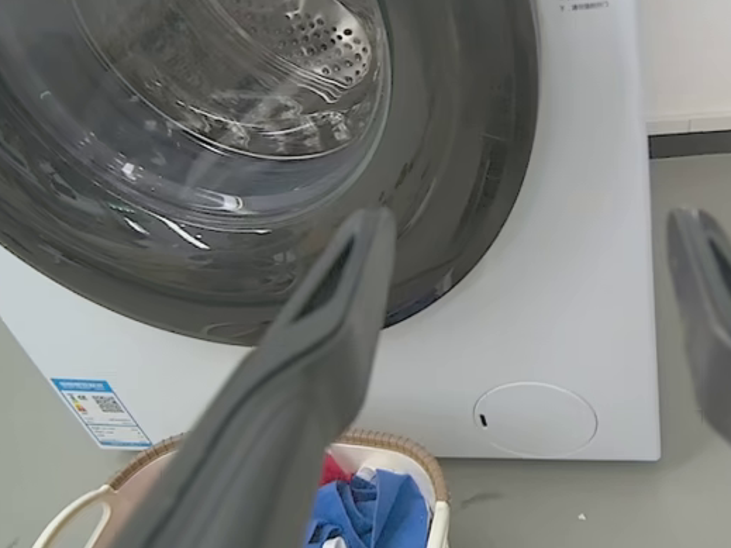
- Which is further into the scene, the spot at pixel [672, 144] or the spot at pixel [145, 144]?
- Farther: the spot at pixel [672, 144]
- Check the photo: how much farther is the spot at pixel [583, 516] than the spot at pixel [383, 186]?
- Something like 17.0 cm.
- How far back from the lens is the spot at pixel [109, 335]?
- About 72.7 cm.
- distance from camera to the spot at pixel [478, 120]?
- The depth is 41.0 cm.
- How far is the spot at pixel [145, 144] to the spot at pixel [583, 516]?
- I get 51.4 cm.
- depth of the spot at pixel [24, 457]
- The depth is 96.1 cm.
